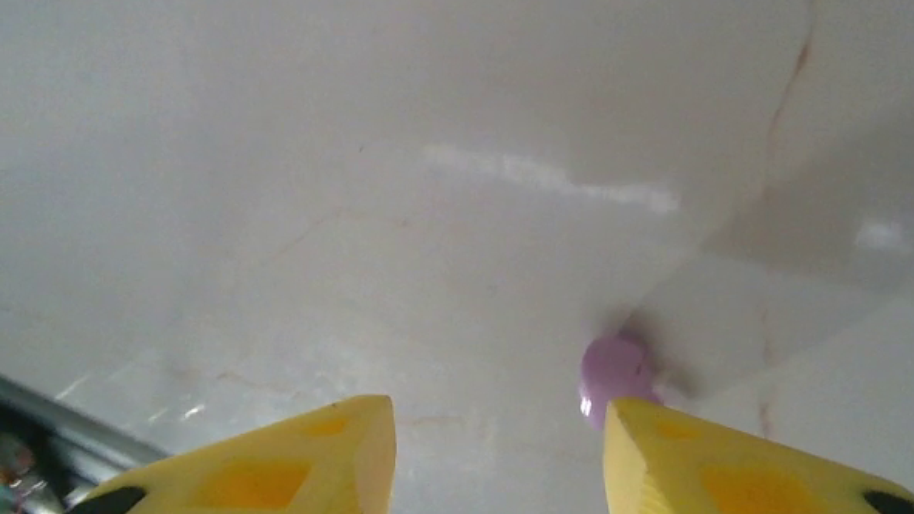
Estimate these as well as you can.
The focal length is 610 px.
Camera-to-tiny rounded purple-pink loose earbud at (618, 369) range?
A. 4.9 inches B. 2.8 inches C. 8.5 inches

A

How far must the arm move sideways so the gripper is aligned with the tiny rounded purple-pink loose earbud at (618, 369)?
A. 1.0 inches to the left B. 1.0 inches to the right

B

